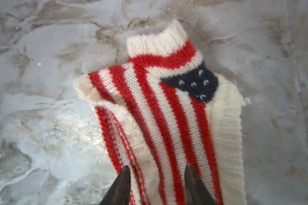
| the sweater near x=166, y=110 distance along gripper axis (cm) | 2.9 |
